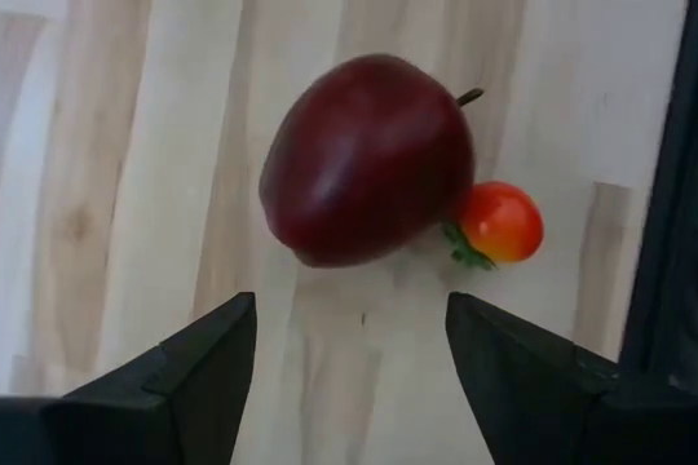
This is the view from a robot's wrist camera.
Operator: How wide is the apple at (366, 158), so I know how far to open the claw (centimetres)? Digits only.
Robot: 7.4
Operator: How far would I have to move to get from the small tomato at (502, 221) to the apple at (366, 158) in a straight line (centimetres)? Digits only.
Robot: 6.2
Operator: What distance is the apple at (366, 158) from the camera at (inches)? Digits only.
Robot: 4.9
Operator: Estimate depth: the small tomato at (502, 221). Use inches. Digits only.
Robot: 6.0
